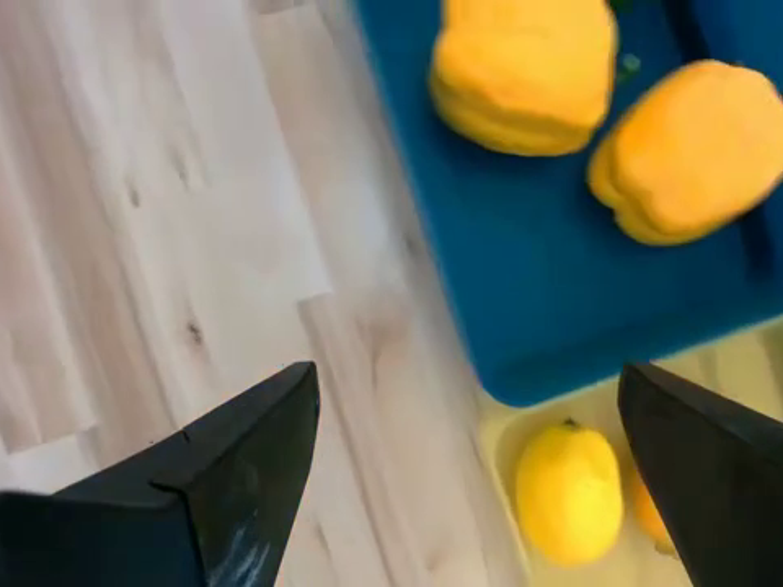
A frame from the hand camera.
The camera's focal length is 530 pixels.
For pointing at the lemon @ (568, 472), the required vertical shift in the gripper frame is down.
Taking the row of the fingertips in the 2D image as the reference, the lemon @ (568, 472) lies below it.
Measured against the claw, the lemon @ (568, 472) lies right.
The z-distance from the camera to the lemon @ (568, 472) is 23.8 cm.
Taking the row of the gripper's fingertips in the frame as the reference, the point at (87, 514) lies below it.
